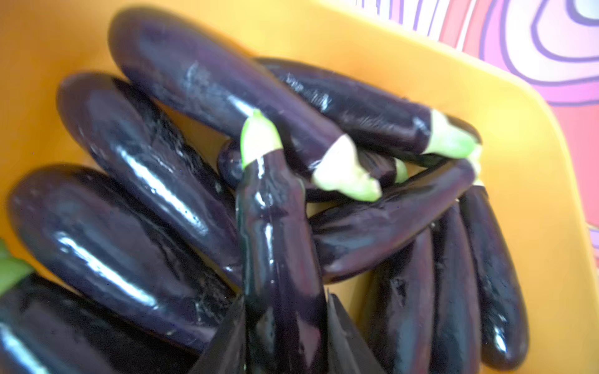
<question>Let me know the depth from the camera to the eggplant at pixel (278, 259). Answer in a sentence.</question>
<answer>That's 8.5 centimeters.</answer>
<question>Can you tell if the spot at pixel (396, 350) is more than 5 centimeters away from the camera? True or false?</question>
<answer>true</answer>
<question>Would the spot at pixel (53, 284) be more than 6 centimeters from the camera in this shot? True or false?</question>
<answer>true</answer>
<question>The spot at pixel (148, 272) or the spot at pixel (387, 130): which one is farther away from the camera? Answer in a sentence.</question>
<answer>The spot at pixel (387, 130) is the more distant one.</answer>
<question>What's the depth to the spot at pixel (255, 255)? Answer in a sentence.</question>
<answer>It's roughly 8.8 centimeters from the lens.</answer>
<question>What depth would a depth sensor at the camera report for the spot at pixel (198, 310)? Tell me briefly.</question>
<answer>Around 9.5 centimeters.</answer>
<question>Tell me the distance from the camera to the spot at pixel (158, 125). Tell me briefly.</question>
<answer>Estimated at 11.3 centimeters.</answer>
